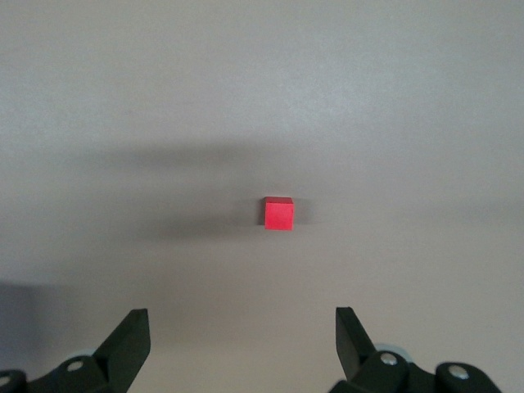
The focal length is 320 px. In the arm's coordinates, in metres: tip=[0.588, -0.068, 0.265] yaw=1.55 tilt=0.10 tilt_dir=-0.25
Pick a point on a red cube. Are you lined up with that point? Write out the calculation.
Red cube: pixel (279, 208)
Going straight down, the gripper lands at: (258, 198)
Error right in the image ≈ 0.028 m
Error up in the image ≈ -0.005 m
Image right, in the arm's axes = (cos(yaw), sin(yaw)) = (cos(1.55), sin(1.55)) = (0.021, 1.000)
Image up, in the arm's axes = (-sin(yaw), cos(yaw)) = (-1.000, 0.021)
Move = error right * image right + error up * image up = 0.028 * (0.021, 1.000) + (-0.005) * (-1.000, 0.021) = (0.006, 0.028) m
Target = tip + move = (0.588, -0.068) + (0.006, 0.028) = (0.594, -0.040) m
Distance to move = sqrt(0.006^2 + 0.028^2) = 0.029 m
Lined up (within 0.02 m)? 0.029 >= 0.02, so no
